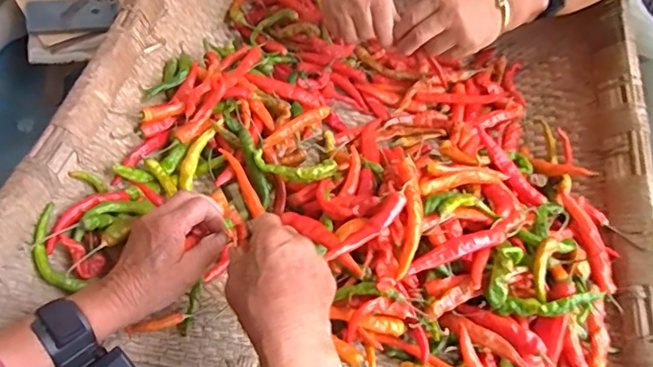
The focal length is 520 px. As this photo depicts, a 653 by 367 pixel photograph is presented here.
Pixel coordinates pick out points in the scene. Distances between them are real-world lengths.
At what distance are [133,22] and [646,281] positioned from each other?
0.589 m

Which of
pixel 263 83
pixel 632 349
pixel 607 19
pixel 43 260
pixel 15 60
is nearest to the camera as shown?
pixel 43 260

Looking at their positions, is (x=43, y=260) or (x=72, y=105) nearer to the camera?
(x=43, y=260)

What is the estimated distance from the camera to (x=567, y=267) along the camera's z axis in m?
0.538

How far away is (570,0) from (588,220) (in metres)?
0.245

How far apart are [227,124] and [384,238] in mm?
220

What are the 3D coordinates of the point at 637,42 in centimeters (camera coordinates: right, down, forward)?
(35.2, -16.3, 68.8)

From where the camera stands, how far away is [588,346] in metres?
0.547

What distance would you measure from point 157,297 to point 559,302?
0.359m

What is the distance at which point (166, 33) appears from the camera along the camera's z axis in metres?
0.611

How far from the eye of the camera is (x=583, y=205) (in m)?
0.608

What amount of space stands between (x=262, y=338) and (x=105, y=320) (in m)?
0.142

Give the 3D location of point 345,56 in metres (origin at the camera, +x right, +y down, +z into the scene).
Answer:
(0.019, -0.170, 0.721)

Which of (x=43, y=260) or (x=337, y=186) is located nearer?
(x=43, y=260)

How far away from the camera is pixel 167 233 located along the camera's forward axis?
0.417 meters

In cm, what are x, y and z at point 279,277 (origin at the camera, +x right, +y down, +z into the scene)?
(-3.5, 6.6, 35.9)

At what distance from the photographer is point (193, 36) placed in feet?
2.151

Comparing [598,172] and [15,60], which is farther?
[15,60]

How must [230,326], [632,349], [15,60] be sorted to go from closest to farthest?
[230,326], [632,349], [15,60]

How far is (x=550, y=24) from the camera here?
0.772 meters

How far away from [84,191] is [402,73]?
44.0cm

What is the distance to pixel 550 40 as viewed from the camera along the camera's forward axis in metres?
0.760

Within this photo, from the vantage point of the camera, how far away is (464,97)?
2.327 feet
